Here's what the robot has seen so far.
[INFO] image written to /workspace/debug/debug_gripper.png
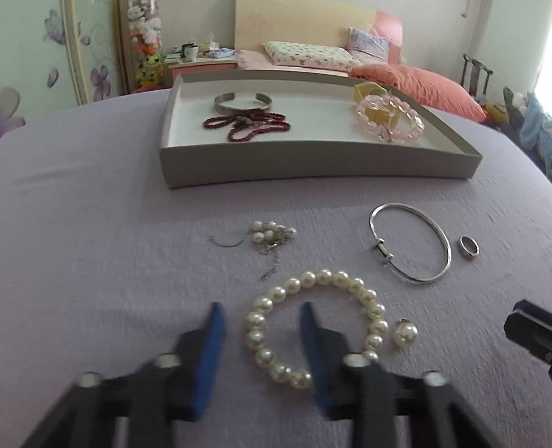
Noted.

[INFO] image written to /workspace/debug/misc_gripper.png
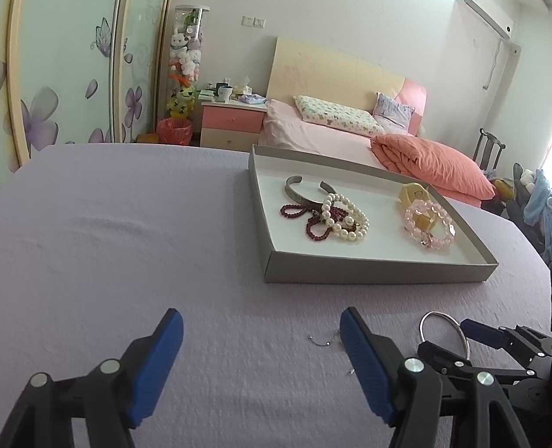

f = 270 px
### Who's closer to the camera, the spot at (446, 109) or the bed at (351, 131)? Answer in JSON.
{"estimate": "bed at (351, 131)"}

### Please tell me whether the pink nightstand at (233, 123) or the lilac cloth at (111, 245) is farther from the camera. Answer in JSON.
{"estimate": "pink nightstand"}

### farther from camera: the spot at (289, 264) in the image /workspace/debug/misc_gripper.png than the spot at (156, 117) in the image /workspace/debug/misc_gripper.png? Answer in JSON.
{"estimate": false}

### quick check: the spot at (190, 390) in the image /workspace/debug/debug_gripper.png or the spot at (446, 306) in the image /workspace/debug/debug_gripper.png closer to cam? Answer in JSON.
{"estimate": "spot at (190, 390) in the image /workspace/debug/debug_gripper.png"}

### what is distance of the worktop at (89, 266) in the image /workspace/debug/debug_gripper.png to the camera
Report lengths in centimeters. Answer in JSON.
{"estimate_cm": 13.2}

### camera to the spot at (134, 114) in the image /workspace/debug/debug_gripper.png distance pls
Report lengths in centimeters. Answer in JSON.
{"estimate_cm": 28.0}

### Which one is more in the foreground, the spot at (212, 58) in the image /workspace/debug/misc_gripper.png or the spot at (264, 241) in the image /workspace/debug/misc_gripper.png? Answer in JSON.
{"estimate": "spot at (264, 241) in the image /workspace/debug/misc_gripper.png"}

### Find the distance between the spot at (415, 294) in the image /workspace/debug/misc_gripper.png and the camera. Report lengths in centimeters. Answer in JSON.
{"estimate_cm": 24.3}

